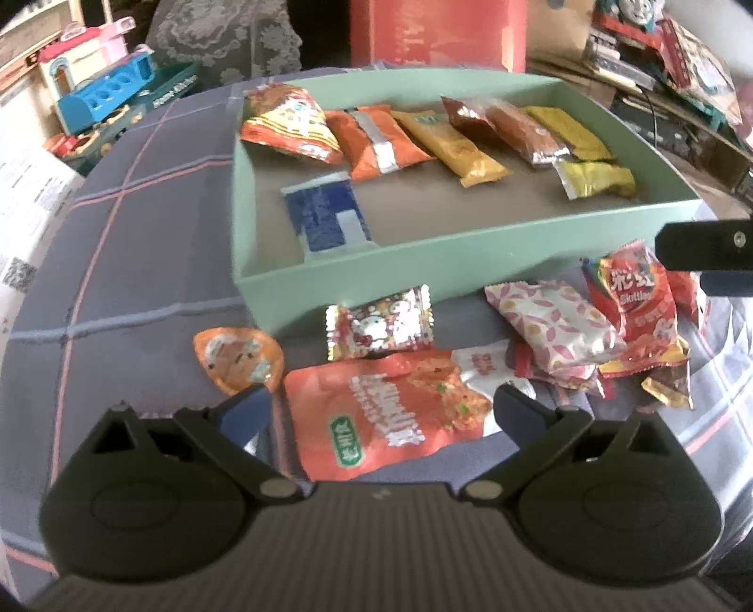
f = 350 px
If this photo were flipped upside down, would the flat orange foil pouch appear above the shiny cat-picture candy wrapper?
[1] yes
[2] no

1

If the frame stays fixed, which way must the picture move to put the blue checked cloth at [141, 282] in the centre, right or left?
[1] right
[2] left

1

